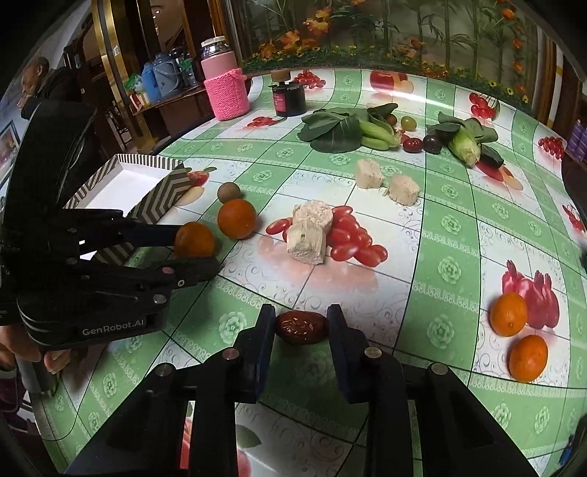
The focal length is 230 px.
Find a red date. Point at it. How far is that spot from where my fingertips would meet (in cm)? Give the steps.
Where the fingertips would meet: at (301, 314), depth ≈ 12.9 cm
Red date: at (302, 327), depth ≈ 10.7 cm
Ahead = object depth − fingertip depth = 10.7 − 12.9 = -2.2 cm
Right of the fingertips ≈ 0.0 cm
Down from the fingertips ≈ 0.0 cm
Total distance = √(ahead² + right² + down²) = √((-2.2)² + 0.0² + 0.0²) = 2.2 cm
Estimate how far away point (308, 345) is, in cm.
12.4
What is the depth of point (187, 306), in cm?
14.8
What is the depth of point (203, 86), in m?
1.06
